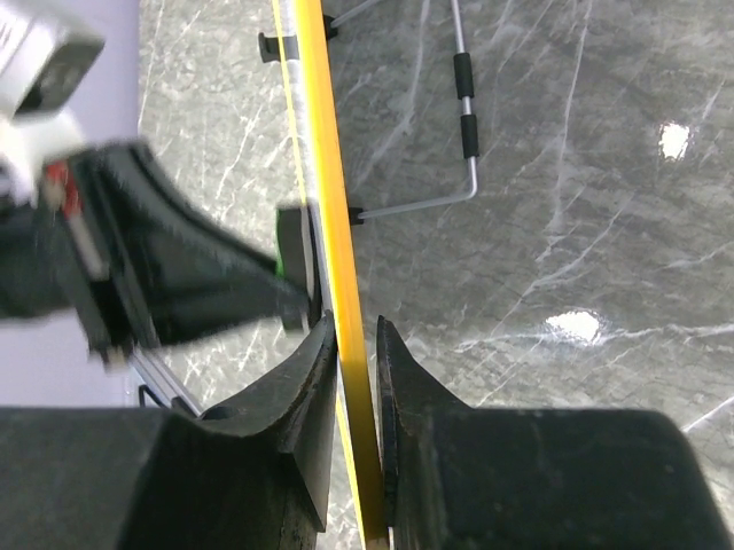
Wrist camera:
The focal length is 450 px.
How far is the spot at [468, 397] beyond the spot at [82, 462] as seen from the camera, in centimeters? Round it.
29 centimetres

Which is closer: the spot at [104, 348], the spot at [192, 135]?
the spot at [104, 348]

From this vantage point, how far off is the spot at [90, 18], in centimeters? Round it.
56 centimetres

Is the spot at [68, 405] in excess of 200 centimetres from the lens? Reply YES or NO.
NO

